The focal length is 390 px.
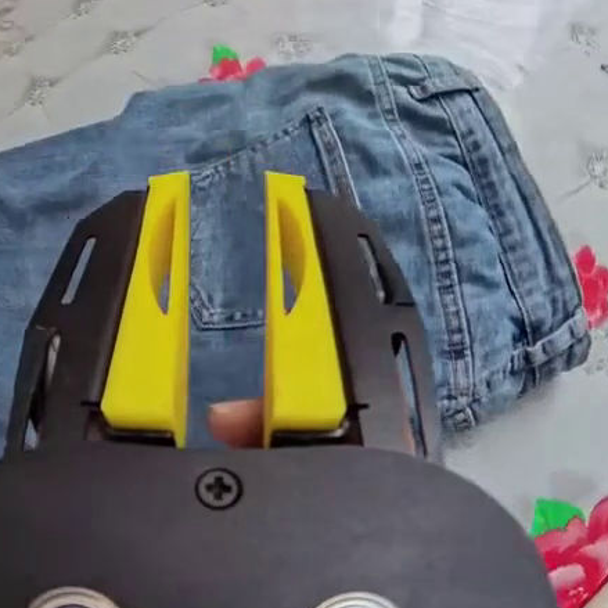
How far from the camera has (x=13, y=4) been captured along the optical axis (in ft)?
1.218

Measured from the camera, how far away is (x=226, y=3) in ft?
1.096

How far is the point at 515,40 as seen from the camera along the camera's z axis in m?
0.309

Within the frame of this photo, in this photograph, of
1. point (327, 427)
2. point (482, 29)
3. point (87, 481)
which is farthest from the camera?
point (482, 29)

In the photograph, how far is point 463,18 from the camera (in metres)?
0.313

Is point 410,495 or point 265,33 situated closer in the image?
point 410,495

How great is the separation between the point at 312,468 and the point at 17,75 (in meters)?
0.576

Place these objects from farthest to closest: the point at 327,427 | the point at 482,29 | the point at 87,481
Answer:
1. the point at 482,29
2. the point at 327,427
3. the point at 87,481

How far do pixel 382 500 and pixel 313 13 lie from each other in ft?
1.364

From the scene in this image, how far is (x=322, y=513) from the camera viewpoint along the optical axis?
5.4cm

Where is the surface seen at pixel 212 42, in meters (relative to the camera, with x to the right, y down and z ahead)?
(-0.086, -0.268, 0.332)

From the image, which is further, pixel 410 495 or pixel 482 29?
pixel 482 29

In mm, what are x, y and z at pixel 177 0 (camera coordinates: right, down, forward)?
(-133, -347, 339)

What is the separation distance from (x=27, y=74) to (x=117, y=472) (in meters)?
0.548

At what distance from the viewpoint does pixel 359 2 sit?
0.322m

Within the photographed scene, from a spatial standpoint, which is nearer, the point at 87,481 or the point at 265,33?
the point at 87,481

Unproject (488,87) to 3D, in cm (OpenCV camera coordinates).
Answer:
(18.2, -18.2, 31.1)

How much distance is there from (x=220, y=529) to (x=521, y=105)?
1.277ft

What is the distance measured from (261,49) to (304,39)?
0.045 meters

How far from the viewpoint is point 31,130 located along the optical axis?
348 millimetres

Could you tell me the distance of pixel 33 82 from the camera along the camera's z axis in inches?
13.89

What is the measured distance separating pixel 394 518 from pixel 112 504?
0.129 ft

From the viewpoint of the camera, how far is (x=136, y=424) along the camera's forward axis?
0.064 m
